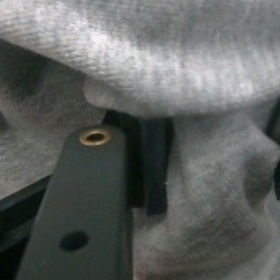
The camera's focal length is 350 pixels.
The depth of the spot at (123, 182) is 69 mm.
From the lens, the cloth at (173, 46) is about 74 mm away.
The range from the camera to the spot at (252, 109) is 79 mm.
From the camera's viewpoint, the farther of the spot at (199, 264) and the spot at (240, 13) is the spot at (199, 264).
